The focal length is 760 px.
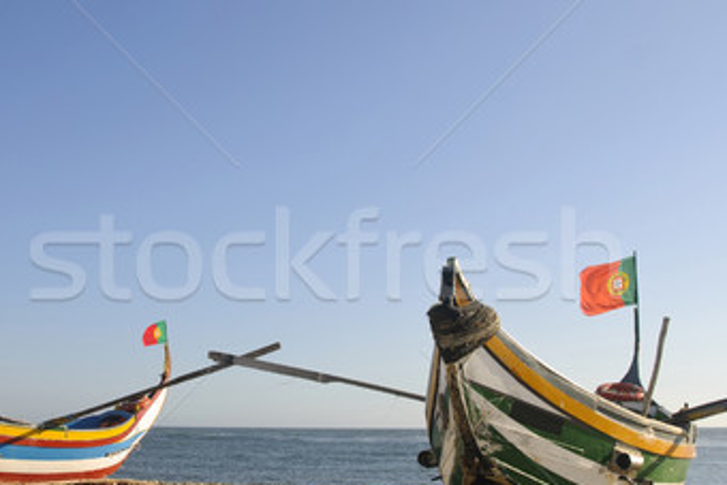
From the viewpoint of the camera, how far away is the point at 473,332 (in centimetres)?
680

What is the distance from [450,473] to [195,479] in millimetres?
20716

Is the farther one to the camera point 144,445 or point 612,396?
point 144,445

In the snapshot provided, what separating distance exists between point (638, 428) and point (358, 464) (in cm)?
3052

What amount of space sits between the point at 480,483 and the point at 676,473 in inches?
87.4

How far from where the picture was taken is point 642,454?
24.7 ft

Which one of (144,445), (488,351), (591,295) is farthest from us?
(144,445)

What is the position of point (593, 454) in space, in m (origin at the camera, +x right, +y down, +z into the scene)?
(2.15, 2.01, 7.25)

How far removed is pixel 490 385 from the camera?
7036 mm

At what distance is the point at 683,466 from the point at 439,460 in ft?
8.64

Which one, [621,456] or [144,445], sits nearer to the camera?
[621,456]

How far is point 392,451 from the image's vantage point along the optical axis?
5036 cm

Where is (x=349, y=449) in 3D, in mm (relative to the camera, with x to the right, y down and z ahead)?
(-1026, 14778, 53667)

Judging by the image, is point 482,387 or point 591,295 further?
point 591,295

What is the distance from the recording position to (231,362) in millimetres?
9879

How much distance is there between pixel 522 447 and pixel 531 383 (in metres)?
0.61

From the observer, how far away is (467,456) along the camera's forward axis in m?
7.31

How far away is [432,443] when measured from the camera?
8.73 metres

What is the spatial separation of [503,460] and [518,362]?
0.94 m

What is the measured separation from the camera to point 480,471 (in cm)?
736

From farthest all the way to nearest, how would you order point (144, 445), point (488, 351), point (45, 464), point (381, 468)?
point (144, 445), point (381, 468), point (45, 464), point (488, 351)

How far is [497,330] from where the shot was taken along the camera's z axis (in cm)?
698

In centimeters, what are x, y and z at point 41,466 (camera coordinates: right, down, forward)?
(-608, 427, 1403)
